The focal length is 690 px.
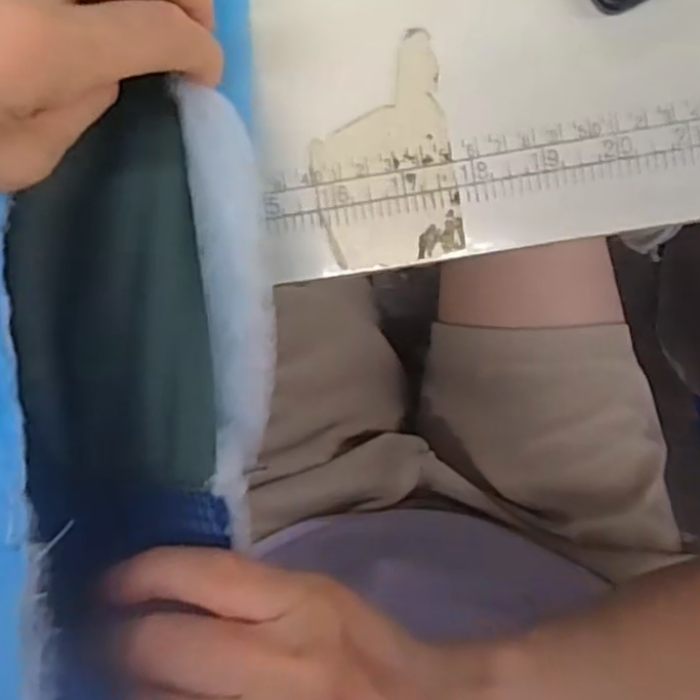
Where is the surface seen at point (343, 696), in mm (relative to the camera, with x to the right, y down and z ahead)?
(1, 90, 212)

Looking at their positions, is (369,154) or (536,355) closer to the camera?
(369,154)

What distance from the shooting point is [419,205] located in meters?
0.25

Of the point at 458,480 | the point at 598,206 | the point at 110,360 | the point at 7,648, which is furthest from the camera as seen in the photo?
the point at 458,480

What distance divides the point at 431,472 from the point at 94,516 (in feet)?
0.80

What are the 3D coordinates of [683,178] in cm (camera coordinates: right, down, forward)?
(11.9, -6.0, 22.5)

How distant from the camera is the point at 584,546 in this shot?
42.8 centimetres

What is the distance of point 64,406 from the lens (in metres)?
0.27

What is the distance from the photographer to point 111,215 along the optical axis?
0.842ft

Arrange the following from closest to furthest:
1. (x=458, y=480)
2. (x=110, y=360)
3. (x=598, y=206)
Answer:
(x=598, y=206), (x=110, y=360), (x=458, y=480)

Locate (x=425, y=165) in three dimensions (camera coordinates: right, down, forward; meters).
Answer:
(0.028, -0.068, 0.245)

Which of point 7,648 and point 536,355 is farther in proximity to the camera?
point 536,355

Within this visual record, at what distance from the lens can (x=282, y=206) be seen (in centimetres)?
25.9

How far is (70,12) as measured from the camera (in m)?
0.17

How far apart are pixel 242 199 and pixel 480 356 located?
9.95 inches

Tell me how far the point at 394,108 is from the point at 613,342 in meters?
0.25

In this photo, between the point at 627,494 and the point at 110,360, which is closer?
the point at 110,360

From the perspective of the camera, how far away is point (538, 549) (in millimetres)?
435

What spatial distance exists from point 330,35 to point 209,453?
0.490ft

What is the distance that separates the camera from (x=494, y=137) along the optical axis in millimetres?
237

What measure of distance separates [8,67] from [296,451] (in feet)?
1.07

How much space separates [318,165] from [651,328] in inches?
29.09

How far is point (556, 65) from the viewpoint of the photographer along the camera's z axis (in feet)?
0.74
